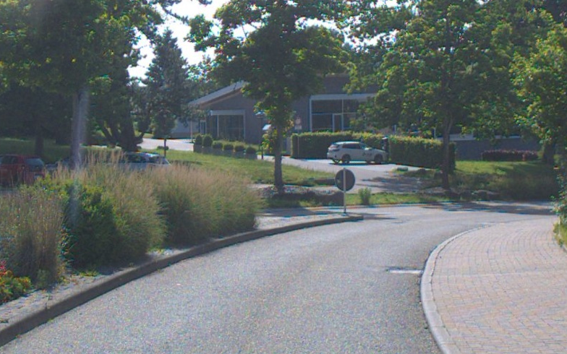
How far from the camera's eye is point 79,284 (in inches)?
505

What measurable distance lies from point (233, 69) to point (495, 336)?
33404mm

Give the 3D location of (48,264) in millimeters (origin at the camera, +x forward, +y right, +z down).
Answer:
(12608, -2567, 907)

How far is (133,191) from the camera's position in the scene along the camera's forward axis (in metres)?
16.6

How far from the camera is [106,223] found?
1468 cm

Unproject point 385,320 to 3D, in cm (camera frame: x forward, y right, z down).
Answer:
(1115, 96, 129)

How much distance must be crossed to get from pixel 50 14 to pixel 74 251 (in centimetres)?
1556

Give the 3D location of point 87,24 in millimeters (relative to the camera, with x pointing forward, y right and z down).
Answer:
(30031, -5077, -3764)

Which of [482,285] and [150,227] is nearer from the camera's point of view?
[482,285]

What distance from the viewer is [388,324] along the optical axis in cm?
1104

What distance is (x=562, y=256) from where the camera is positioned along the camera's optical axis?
1759 cm

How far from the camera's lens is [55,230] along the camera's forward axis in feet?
42.2

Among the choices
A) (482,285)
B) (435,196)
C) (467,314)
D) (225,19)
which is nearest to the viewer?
(467,314)

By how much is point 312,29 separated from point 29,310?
33.9 metres

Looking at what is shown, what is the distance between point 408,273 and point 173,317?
591 centimetres

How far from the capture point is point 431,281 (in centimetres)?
1498

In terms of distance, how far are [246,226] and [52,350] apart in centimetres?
1430

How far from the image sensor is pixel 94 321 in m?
11.0

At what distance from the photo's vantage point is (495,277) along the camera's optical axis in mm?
14929

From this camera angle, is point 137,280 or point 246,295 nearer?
point 246,295

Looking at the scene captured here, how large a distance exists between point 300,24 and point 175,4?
91.2ft

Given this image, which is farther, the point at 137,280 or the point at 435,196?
the point at 435,196

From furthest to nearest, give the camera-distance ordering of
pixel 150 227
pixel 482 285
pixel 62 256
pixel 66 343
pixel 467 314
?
pixel 150 227, pixel 482 285, pixel 62 256, pixel 467 314, pixel 66 343
